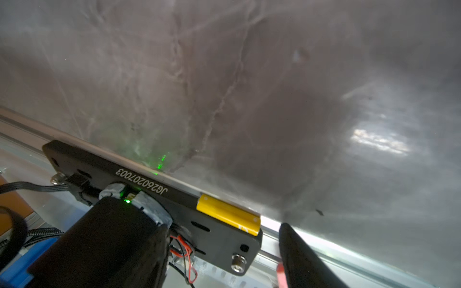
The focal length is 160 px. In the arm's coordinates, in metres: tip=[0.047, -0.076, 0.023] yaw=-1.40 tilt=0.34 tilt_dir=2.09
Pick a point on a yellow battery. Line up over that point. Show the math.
Yellow battery: pixel (229, 214)
Where the gripper would land: (232, 206)
Offset right in the picture ≈ 0.000 m
Offset up in the picture ≈ -0.002 m
Picture right, in the arm's axes = (cos(yaw), sin(yaw)) = (cos(-1.40), sin(-1.40)) = (0.170, -0.985)
Picture up, in the arm's axes = (-sin(yaw), cos(yaw)) = (0.985, 0.170)
Move = offset right * picture right + offset up * picture up = 0.000 * (0.170, -0.985) + (-0.002) * (0.985, 0.170) = (-0.002, 0.000) m
Goal = tip + move = (0.047, -0.076) + (-0.002, 0.000) = (0.045, -0.076) m
Length of the move = sqrt((-0.002)^2 + 0.000^2) = 0.002 m
Lined up before moving (within 0.02 m)? 0.002 < 0.02, so yes
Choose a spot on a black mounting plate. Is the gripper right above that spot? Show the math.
Black mounting plate: pixel (220, 242)
Where the gripper would land: (232, 206)
Offset right in the picture ≈ -0.008 m
Offset up in the picture ≈ -0.040 m
Picture right, in the arm's axes = (cos(yaw), sin(yaw)) = (cos(-1.40), sin(-1.40)) = (0.170, -0.985)
Picture up, in the arm's axes = (-sin(yaw), cos(yaw)) = (0.985, 0.170)
Move = offset right * picture right + offset up * picture up = -0.008 * (0.170, -0.985) + (-0.040) * (0.985, 0.170) = (-0.041, 0.001) m
Goal = tip + move = (0.047, -0.076) + (-0.041, 0.001) = (0.006, -0.075) m
Length of the move = sqrt((-0.041)^2 + 0.001^2) = 0.041 m
Lined up (within 0.02 m)? 0.041 >= 0.02, so no
